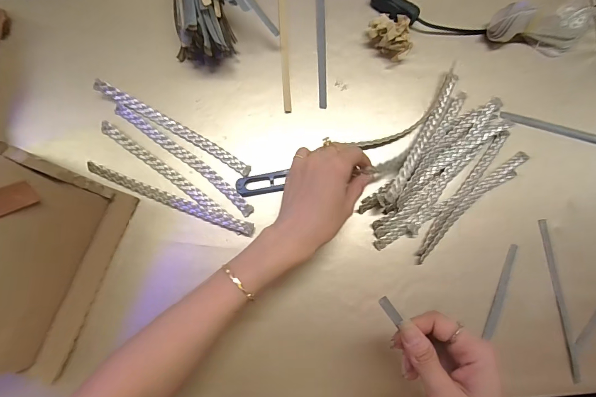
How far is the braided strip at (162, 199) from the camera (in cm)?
35.2
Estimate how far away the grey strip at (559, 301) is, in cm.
37.7
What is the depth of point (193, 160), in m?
0.359
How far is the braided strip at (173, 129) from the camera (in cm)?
36.1
